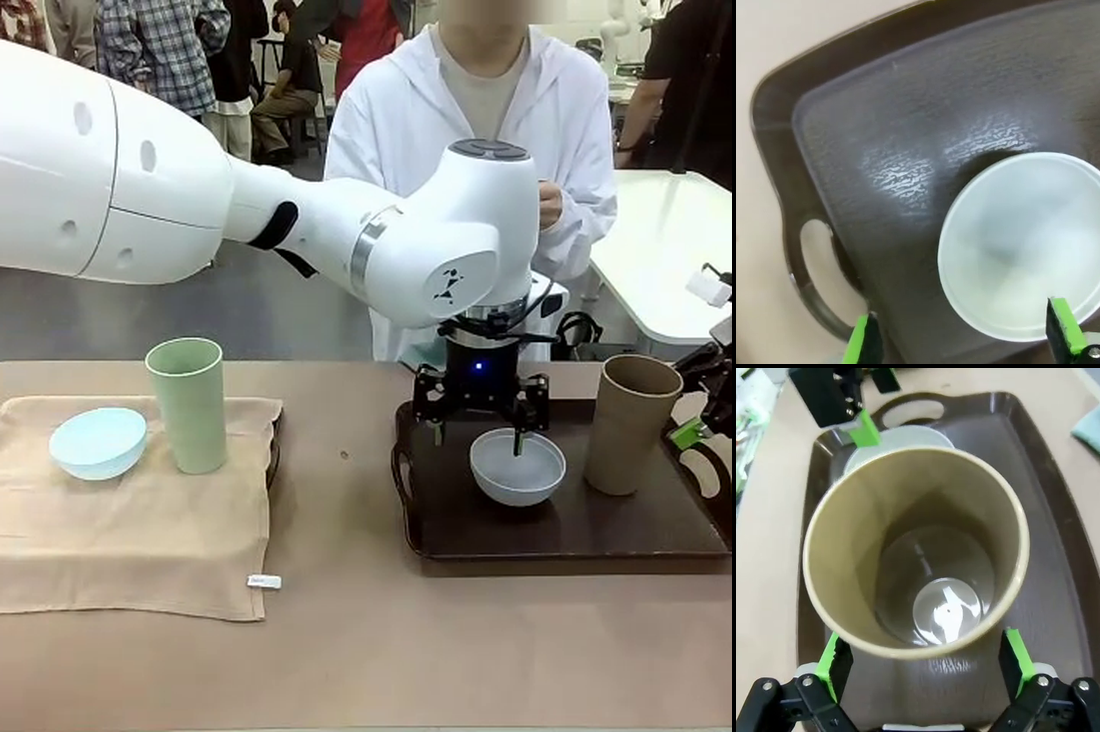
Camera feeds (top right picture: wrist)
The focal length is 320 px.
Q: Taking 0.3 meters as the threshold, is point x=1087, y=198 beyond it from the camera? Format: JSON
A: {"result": false}
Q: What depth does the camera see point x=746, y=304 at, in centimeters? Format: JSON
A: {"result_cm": 21.7}
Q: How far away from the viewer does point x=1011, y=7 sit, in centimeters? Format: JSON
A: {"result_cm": 19.7}
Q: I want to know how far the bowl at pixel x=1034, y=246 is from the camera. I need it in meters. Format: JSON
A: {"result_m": 0.201}
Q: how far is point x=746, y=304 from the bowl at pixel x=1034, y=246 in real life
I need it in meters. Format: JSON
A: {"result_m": 0.224}
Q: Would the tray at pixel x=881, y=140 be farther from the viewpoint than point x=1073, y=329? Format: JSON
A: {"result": true}
